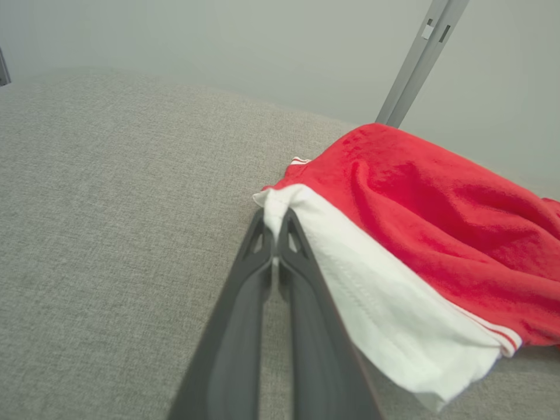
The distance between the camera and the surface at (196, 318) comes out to 152 mm.
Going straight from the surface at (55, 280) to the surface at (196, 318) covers 79 mm.
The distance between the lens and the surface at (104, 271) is 155 mm.
